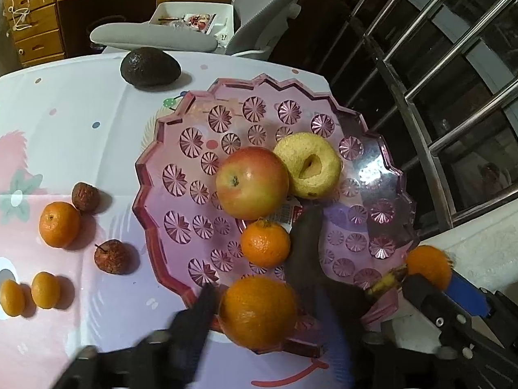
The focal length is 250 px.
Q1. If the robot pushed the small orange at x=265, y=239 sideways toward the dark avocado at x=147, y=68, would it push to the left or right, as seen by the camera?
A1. left

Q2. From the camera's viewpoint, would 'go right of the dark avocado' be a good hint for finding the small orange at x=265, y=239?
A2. yes

